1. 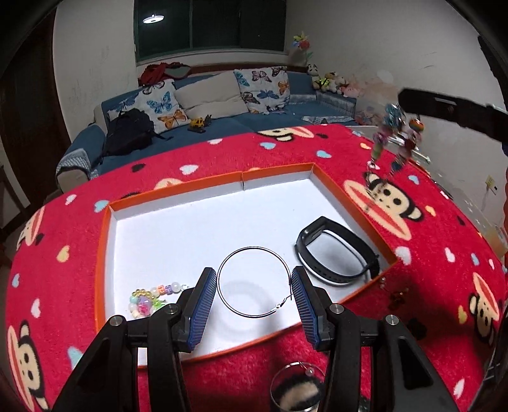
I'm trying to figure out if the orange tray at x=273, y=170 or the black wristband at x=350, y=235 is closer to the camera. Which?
The black wristband.
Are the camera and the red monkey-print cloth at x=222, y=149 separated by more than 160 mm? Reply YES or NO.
YES.
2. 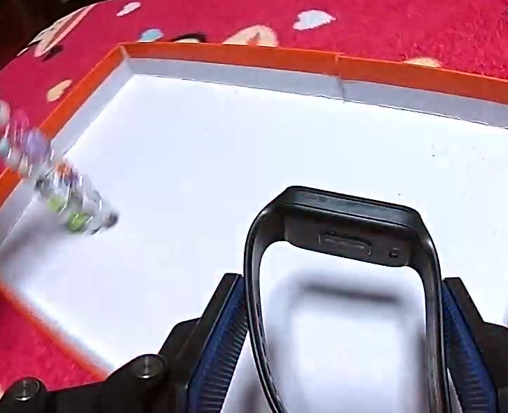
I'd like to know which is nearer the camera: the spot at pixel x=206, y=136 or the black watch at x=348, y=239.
The black watch at x=348, y=239.
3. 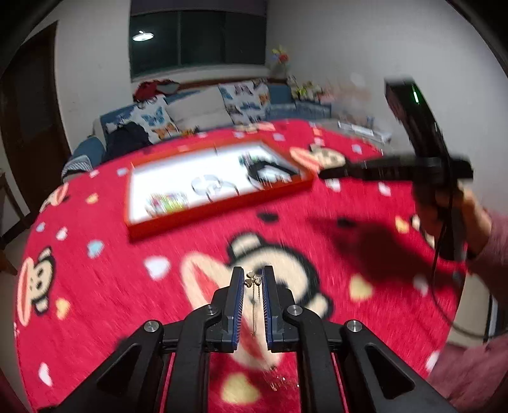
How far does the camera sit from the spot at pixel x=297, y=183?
307 mm.
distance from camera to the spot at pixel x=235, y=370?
134 mm.
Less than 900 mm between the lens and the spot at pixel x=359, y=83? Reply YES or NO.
NO.
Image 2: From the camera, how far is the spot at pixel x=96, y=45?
424 mm.
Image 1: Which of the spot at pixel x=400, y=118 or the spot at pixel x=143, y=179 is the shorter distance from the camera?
The spot at pixel x=400, y=118.
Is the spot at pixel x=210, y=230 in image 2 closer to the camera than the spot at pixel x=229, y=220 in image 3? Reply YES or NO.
YES.
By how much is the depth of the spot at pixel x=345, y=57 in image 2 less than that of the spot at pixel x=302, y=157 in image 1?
132 mm.
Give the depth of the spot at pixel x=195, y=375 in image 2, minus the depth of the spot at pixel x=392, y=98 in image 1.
-1195 mm.
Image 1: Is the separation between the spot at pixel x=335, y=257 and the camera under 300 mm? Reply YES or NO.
YES.
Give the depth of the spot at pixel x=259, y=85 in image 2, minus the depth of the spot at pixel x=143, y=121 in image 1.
-789 mm.
